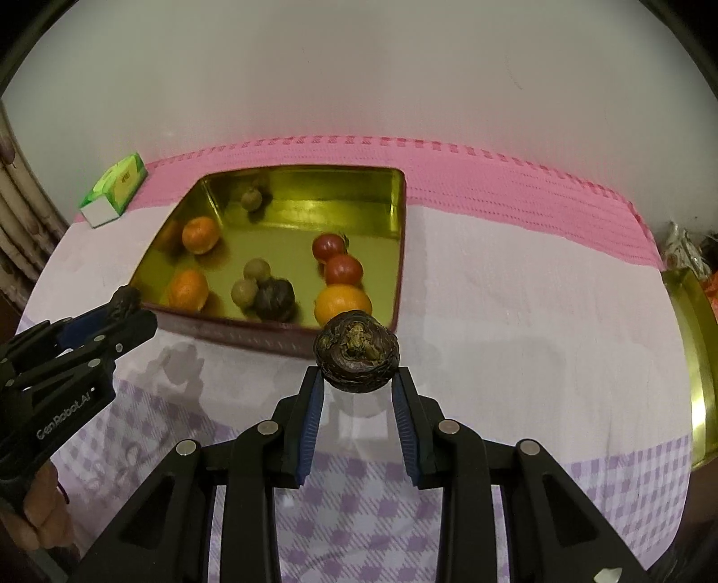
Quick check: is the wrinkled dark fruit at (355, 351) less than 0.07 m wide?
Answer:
yes
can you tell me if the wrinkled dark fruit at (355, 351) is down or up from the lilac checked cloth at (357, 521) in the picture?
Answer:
up
